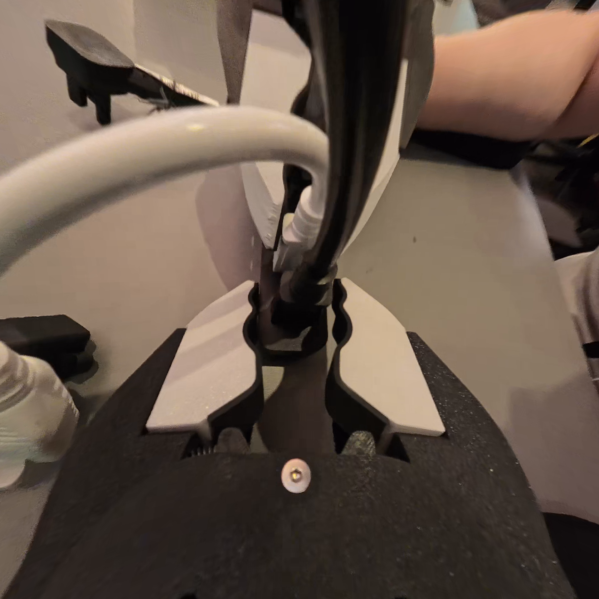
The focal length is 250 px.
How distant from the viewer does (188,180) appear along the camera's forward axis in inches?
7.11

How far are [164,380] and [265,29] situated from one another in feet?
0.45

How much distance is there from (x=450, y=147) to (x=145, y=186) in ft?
1.08

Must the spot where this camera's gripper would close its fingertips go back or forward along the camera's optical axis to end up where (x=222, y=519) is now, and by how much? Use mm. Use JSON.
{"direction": "back", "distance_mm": 100}

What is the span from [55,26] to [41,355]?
182mm

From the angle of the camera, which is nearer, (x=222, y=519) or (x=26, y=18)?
(x=222, y=519)

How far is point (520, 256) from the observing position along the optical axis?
244 millimetres

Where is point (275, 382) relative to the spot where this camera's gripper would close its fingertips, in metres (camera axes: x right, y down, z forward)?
(-0.013, 0.057, 0.002)

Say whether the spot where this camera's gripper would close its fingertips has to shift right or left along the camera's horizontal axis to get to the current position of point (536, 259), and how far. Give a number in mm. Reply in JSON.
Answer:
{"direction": "right", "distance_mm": 235}

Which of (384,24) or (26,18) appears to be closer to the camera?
(384,24)

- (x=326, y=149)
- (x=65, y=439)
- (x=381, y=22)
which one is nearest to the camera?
(x=381, y=22)

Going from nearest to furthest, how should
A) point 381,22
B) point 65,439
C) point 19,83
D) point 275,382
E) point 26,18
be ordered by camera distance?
point 381,22, point 65,439, point 275,382, point 19,83, point 26,18

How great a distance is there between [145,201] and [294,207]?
0.10 metres

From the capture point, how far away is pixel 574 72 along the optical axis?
0.771 ft

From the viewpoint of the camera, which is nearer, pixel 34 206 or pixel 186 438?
pixel 34 206

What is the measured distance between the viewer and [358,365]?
7.9 cm

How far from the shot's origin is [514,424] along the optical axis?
0.18 m

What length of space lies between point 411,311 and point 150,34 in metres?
0.33

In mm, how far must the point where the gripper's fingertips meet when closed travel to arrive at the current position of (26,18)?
301

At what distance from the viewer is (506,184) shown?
28.3 centimetres

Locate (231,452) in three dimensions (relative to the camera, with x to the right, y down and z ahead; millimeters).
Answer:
(-15, 34, 56)

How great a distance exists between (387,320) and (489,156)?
298mm

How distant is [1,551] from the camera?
0.10 metres

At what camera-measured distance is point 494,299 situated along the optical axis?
8.46 inches

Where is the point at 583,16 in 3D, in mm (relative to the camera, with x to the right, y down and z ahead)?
(257, -256, 227)

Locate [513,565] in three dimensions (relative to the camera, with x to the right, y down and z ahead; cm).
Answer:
(3.4, 4.2, 4.0)

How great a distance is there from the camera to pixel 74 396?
0.396ft
